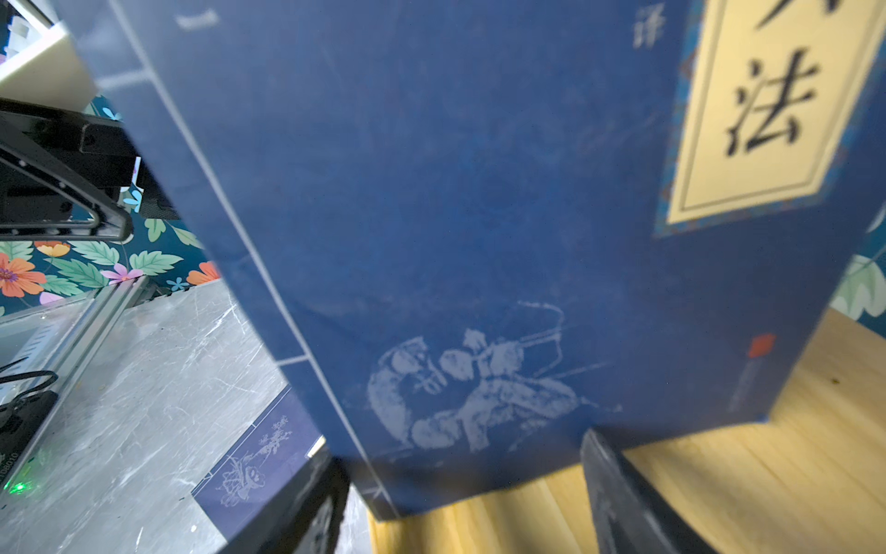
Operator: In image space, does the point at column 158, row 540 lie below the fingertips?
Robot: yes
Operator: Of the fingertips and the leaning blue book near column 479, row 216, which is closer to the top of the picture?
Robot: the leaning blue book near column 479, row 216
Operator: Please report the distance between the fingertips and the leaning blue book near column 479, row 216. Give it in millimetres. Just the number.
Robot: 69
